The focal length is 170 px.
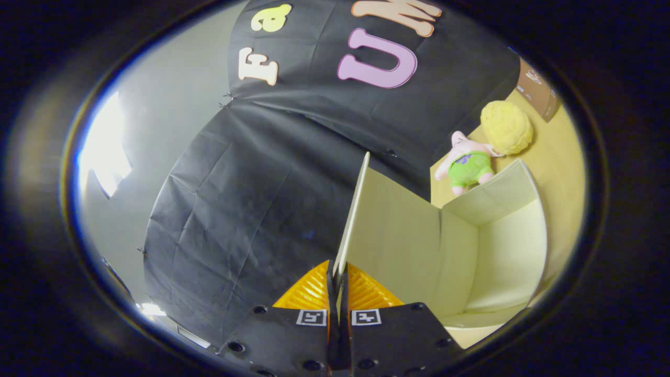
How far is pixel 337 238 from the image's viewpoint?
68.8 cm

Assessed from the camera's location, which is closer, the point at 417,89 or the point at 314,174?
the point at 417,89

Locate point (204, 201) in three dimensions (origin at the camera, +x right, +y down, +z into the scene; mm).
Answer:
(-634, 36, 629)

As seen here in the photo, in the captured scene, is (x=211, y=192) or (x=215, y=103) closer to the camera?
(x=211, y=192)

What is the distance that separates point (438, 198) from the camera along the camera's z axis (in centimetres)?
55.5

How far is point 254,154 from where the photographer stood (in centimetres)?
74.7

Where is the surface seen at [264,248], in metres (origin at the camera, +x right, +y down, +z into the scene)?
(-0.305, 0.250, 0.619)

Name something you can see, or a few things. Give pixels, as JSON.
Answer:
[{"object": "storage box lid", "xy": [390, 230]}, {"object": "open storage box", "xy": [510, 251]}, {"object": "yellow fuzzy ball", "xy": [506, 127]}, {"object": "yellow table", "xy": [557, 156]}, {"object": "brown cardboard box", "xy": [539, 89]}]

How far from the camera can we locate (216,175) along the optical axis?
680 mm

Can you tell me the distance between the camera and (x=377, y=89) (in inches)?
23.00

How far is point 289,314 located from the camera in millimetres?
65

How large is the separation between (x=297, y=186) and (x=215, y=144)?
0.572 metres

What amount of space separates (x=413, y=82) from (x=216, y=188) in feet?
3.307

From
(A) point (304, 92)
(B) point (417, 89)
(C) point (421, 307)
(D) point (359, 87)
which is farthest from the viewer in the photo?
(A) point (304, 92)

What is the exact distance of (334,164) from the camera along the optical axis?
80.3cm

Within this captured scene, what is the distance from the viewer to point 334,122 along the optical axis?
0.796m

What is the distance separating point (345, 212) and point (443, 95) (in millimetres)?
710

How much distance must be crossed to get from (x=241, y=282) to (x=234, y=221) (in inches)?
12.09
